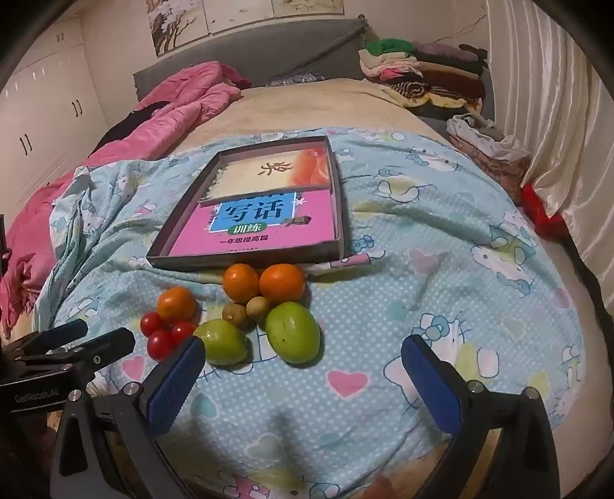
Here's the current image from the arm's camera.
please estimate depth for the point at column 136, row 212 Answer: Looks like 14.1 inches.
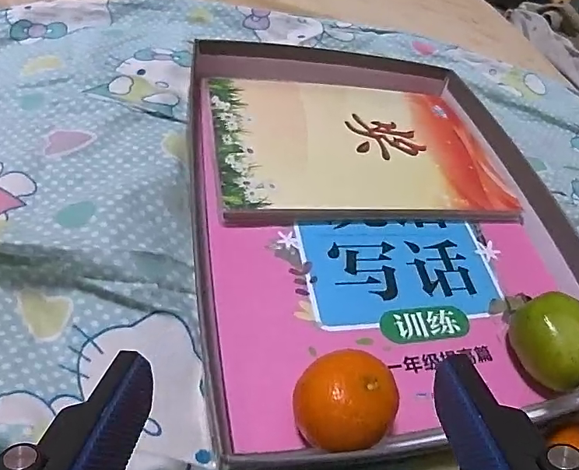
please estimate depth for the point at column 106, row 242 Answer: Looks like 8.3 inches.
